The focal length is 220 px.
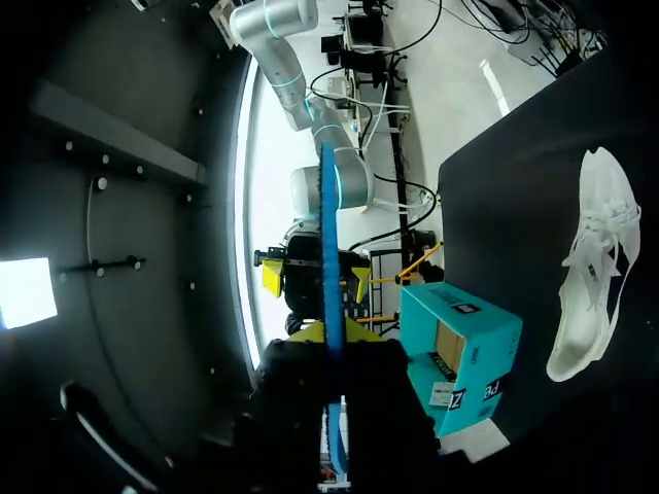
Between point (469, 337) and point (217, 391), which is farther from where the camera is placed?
point (217, 391)

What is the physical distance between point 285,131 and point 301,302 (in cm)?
348.6

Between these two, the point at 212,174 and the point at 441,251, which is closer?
the point at 441,251

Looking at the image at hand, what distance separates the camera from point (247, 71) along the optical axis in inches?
109.22

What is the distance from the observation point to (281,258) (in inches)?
10.42

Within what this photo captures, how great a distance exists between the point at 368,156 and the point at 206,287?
10.899ft

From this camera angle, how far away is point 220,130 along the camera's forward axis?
289.1 cm

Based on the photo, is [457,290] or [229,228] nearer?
[457,290]

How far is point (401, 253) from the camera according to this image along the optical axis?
10.474 feet

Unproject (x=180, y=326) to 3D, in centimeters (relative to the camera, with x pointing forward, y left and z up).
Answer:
(243.7, 228.1, -126.1)

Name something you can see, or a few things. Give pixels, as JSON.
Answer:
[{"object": "insole", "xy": [330, 248]}]

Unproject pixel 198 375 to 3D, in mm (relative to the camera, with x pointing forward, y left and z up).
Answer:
(2503, 2216, -2168)

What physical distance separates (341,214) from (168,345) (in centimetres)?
322.0

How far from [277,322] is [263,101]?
385.1 centimetres

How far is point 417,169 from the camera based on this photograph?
2608mm

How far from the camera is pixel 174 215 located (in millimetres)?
2526

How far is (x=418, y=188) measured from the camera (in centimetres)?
270.2

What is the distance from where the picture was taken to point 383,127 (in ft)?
10.37
